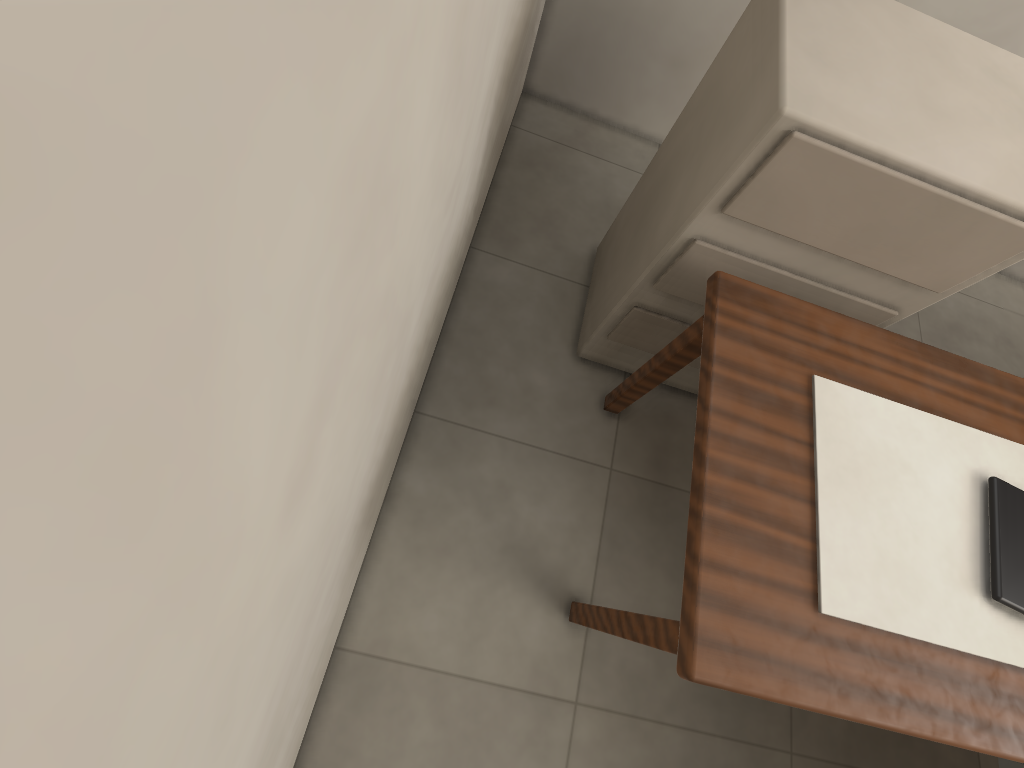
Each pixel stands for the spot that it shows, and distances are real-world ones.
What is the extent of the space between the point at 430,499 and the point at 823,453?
894 millimetres

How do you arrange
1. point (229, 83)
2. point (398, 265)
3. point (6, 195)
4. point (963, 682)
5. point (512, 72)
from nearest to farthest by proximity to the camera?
point (6, 195), point (229, 83), point (398, 265), point (963, 682), point (512, 72)

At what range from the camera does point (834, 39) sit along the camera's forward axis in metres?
0.802

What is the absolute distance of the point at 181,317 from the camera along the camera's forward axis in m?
0.150

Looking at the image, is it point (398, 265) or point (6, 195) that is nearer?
point (6, 195)

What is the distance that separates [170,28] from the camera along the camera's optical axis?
11.2 centimetres

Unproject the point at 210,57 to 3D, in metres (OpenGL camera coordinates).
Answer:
(-0.081, 0.088, -0.128)

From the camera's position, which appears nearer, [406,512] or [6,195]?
[6,195]

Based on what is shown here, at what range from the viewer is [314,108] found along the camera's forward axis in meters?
0.196

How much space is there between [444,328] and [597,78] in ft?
3.802

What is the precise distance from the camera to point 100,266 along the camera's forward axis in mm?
113

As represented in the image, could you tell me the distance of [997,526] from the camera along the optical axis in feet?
2.638

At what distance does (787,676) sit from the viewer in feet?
2.187

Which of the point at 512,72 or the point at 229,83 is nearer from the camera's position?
the point at 229,83

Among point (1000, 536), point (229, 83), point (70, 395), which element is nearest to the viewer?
point (70, 395)

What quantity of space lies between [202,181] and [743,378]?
2.802 feet

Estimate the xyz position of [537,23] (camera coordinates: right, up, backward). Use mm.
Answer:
(83, 1169, -1544)

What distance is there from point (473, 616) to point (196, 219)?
1.220 meters

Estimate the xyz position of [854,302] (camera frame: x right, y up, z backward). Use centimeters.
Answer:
(72.3, 17.2, -100.5)

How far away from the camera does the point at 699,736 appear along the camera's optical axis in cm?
120.4

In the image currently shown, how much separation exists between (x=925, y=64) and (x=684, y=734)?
1518 millimetres

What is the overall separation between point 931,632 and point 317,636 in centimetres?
94.5

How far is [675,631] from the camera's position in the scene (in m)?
0.773
